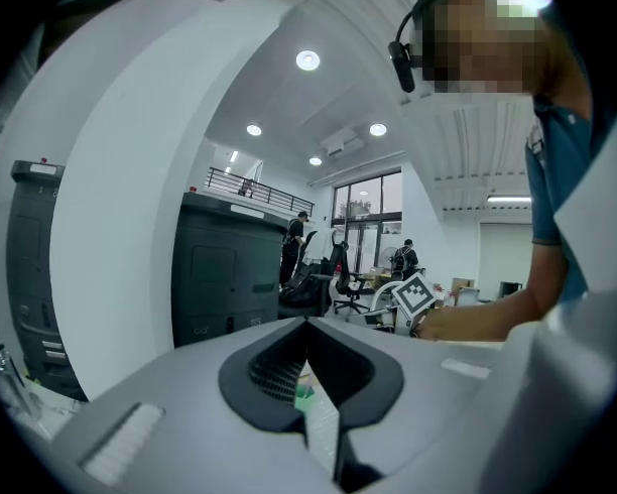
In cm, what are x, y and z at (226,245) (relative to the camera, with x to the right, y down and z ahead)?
(-30.4, -0.5, 52.3)

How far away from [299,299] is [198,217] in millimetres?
933

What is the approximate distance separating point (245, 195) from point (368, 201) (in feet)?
15.914

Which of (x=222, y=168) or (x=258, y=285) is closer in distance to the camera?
(x=258, y=285)

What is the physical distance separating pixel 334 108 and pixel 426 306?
536.0cm

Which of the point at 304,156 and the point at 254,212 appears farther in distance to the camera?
the point at 304,156

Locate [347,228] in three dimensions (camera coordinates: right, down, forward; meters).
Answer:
(1.646, -0.792, 6.289)

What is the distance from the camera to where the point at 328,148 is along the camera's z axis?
4896 mm

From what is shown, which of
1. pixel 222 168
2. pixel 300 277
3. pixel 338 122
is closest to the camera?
pixel 300 277

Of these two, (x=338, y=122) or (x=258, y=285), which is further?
(x=338, y=122)

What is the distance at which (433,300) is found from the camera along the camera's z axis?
8.69 inches

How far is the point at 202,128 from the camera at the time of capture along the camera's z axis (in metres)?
0.300

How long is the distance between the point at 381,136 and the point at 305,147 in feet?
9.277

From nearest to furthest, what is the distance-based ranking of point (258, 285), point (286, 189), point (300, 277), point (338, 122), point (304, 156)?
point (258, 285)
point (300, 277)
point (338, 122)
point (304, 156)
point (286, 189)

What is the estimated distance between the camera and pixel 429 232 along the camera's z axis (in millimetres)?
3690

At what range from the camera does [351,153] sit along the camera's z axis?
5.345 meters

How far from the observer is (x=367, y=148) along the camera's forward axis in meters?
4.858

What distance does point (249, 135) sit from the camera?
183.82 inches

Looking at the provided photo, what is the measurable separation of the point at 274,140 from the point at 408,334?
650.5cm

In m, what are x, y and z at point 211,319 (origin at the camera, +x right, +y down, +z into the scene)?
(-0.365, 0.271, 0.483)

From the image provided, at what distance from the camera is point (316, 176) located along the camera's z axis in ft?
22.987

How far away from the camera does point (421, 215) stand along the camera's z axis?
3.880m

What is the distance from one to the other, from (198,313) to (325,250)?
1.119 metres
